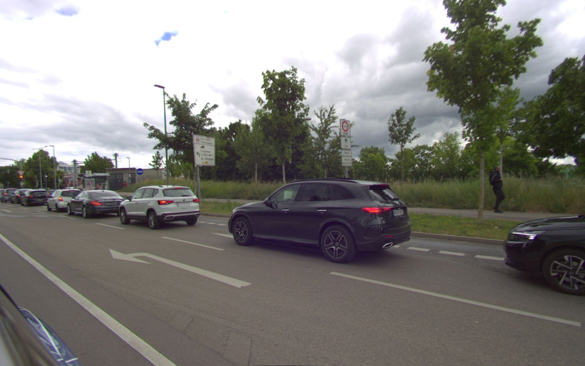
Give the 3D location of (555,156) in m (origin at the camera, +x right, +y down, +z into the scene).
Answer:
(16.37, -1.49, 18.62)

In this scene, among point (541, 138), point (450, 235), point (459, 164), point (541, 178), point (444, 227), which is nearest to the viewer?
point (450, 235)

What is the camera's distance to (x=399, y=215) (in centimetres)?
591

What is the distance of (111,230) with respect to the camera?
11.5m

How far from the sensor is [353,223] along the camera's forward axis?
562 cm

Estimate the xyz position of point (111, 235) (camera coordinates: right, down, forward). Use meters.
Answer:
(-5.98, 1.76, 10.33)

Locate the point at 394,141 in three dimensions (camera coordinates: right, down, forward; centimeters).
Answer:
(655, -241, 1865)

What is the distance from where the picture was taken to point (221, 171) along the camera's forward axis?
41631mm

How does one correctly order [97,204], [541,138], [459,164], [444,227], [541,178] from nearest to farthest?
[444,227] < [541,178] < [97,204] < [541,138] < [459,164]

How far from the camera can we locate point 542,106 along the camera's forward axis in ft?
53.9

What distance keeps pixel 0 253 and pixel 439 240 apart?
36.5 ft

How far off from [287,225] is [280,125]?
8.13 m

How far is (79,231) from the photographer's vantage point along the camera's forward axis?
1144cm

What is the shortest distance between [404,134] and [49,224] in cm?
1893

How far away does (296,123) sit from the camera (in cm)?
1436

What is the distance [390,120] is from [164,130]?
49.0 feet

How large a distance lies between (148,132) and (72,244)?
38.9ft

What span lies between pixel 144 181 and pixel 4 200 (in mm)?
19155

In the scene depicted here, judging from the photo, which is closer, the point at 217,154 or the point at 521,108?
the point at 521,108

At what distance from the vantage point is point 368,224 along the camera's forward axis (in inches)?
217

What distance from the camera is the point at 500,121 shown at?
8.85 metres

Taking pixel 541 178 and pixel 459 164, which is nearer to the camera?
pixel 541 178

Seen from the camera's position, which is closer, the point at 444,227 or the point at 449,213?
the point at 444,227
